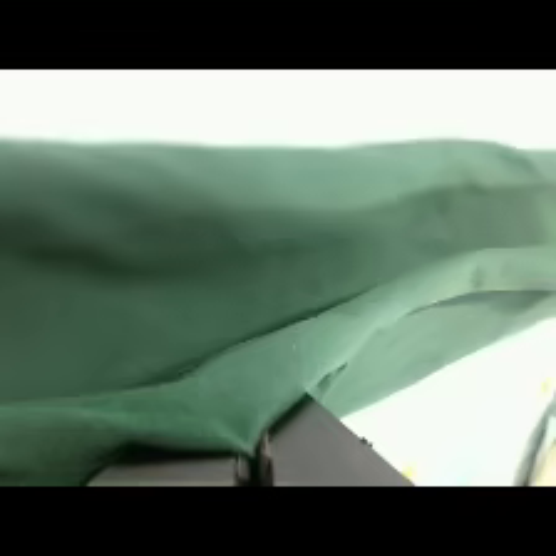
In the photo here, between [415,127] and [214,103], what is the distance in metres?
0.13

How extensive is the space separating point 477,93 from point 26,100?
0.26m

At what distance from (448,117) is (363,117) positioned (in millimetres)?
73

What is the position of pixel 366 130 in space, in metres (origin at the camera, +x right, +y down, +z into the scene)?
(0.051, -0.075, 0.285)

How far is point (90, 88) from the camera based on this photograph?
187 millimetres

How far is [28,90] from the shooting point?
174mm

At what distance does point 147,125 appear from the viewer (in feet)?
0.67

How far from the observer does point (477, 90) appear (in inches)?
13.47

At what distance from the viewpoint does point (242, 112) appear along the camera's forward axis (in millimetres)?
231

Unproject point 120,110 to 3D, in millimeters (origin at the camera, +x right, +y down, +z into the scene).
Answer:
(-46, -58, 196)

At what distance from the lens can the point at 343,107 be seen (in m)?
0.27

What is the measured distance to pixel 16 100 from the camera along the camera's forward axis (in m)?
0.17

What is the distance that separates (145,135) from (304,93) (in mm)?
79

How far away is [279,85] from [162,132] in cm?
5.8

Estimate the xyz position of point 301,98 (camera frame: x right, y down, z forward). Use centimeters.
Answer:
(1.8, -8.0, 25.0)

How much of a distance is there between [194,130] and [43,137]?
0.189 feet

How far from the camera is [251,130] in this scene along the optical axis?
0.778 ft

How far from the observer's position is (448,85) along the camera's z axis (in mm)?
320
